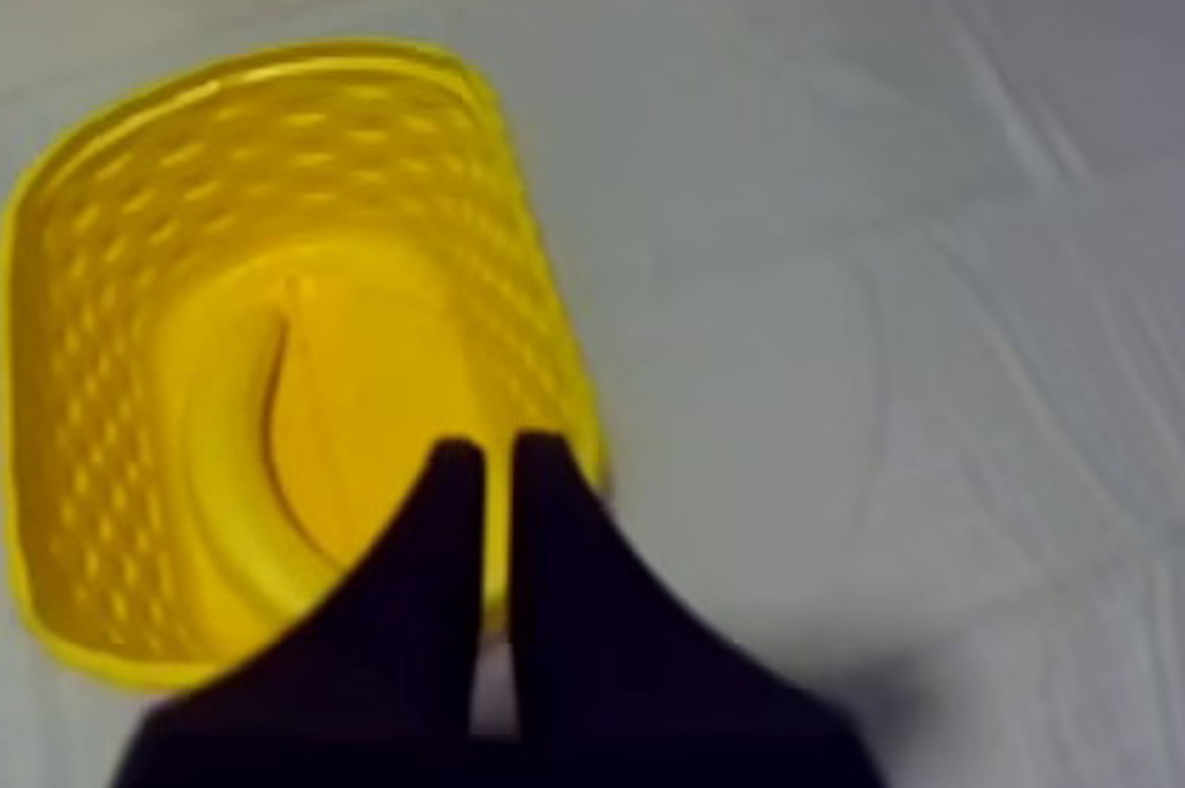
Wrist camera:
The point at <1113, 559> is 0.000 meters above the work surface.
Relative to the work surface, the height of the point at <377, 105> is 0.077 meters.
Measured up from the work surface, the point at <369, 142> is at 0.058 meters.
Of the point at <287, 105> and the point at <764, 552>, the point at <764, 552> is lower.
